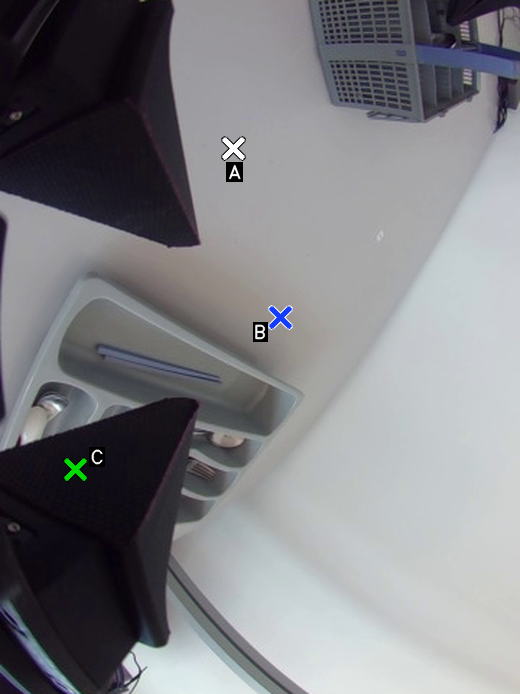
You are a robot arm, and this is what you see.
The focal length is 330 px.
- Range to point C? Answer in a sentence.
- Relative to the camera, point C sits at a depth of 7 cm.
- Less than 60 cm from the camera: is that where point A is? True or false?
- True.
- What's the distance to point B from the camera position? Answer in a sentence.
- Point B has a depth from the camera of 45 cm.
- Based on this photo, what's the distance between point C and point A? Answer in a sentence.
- Measured in 3D, the distance from point C to point A is 29 cm.
